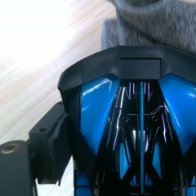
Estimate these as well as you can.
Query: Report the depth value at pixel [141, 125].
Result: Around 74 mm
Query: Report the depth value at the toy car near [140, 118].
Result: Around 74 mm
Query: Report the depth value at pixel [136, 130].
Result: Around 74 mm
